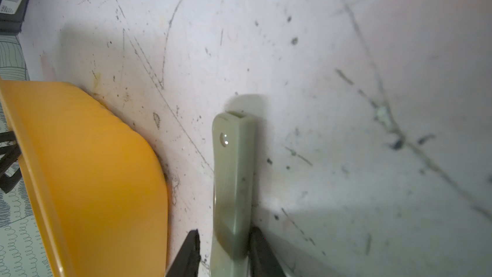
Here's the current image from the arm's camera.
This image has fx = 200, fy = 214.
I want to point straight at the grey-green fruit knife at pixel <232, 185>. In my camera view, up or down?
(A) up
(B) down
A

